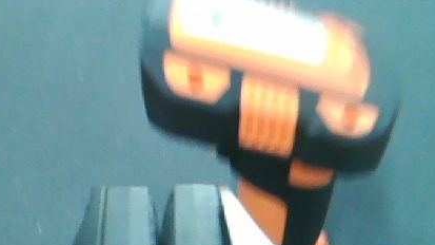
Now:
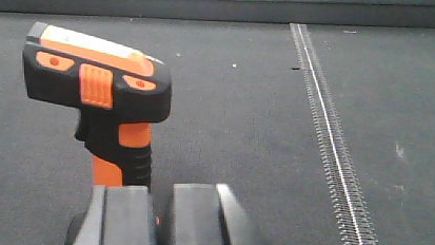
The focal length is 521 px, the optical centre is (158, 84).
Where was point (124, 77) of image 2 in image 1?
[320, 108]
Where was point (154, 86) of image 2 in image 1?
[370, 120]
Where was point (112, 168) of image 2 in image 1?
[272, 202]
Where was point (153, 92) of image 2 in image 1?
[367, 138]
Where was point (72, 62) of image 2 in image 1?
[226, 81]
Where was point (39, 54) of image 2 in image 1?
[169, 63]
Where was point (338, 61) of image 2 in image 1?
out of view
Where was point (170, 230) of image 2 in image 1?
on the gripper
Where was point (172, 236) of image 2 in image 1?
on the gripper
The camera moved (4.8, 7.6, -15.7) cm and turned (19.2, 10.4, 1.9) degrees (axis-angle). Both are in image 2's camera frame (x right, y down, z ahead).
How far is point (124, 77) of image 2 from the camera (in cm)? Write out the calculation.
Match in image 1: (320, 108)
Lens distortion: small
With the camera's turn undone = (320, 108) rotated by (-19.2, -10.4, -1.9) degrees = (232, 284)
Parallax in y = 284 - 77 = 207 px
Pixels from centre = 284 - 84 = 200 px
Depth = (focal length * move down - pixels from centre * move ahead) / parallax = (521 * 7.6 - 200 * (-15.7)) / 207 = (3959.6 - (-3140)) / 207 = 7099.6 / 207 = 34.3 cm
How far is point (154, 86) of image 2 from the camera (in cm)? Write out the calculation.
Match in image 1: (370, 120)
Lens distortion: small
With the camera's turn undone = (370, 120) rotated by (-19.2, -10.4, -1.9) degrees = (282, 294)
Parallax in y = 294 - 86 = 208 px
Pixels from centre = 294 - 84 = 210 px
Depth = (focal length * move down - pixels from centre * move ahead) / parallax = (521 * 7.6 - 210 * (-15.7)) / 208 = (3959.6 - (-3297)) / 208 = 7256.6 / 208 = 34.9 cm
